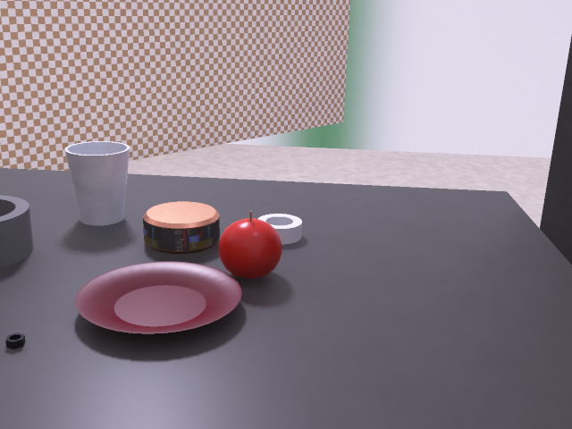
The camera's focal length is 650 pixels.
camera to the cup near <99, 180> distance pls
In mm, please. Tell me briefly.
I'd say 757 mm.
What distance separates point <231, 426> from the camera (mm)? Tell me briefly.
Around 429 mm.
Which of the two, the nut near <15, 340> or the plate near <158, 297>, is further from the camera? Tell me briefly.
The plate is more distant.
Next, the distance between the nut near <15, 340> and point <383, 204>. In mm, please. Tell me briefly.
About 530 mm, straight-line.
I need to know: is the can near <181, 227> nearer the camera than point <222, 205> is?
yes
